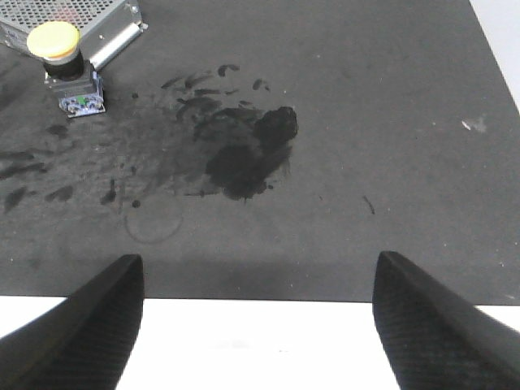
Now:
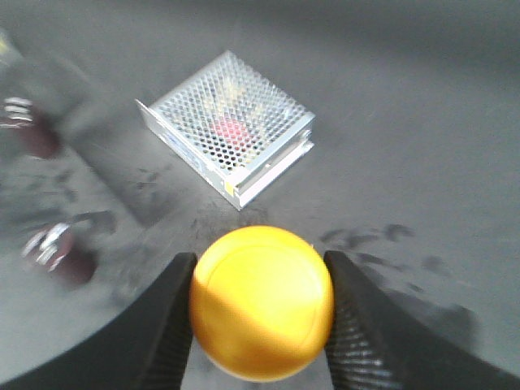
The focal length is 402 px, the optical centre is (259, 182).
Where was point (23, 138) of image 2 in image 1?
out of view
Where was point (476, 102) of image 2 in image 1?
out of view
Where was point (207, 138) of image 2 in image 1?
[37, 20]
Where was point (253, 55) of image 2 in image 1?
out of view
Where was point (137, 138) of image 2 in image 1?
out of view
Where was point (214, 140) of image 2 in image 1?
[43, 20]
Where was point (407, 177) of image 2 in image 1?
[235, 30]
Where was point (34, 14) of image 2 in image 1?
out of view
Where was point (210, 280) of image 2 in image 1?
moved
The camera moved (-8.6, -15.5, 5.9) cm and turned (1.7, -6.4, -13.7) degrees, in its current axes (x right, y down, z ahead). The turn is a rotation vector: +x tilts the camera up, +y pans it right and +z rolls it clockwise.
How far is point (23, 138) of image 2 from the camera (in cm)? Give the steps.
In image 1: out of view, so can't triangulate
Estimated depth ≈ 39.8 cm
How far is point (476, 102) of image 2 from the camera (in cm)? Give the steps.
In image 1: out of view, so can't triangulate
Estimated depth ≈ 48.1 cm
